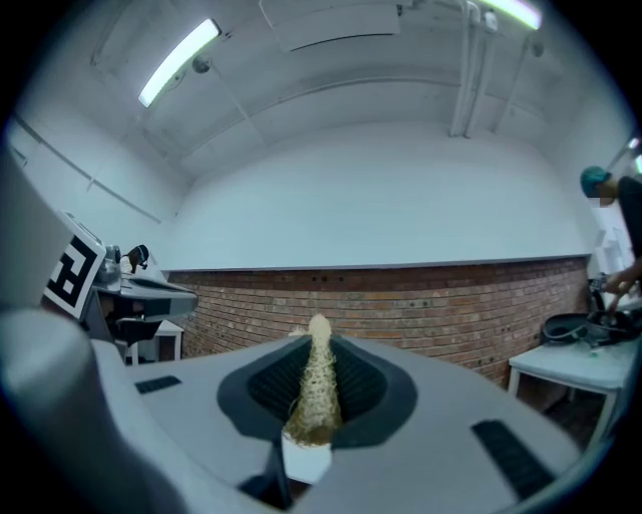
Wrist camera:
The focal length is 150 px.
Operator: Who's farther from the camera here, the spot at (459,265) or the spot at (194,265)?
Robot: the spot at (194,265)
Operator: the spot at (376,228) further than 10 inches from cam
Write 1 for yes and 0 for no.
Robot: 1
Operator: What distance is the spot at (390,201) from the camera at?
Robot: 37.2 inches
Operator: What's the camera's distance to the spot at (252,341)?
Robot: 39.6 inches
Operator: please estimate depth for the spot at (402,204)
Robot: 36.1 inches
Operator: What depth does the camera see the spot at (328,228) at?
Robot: 39.2 inches
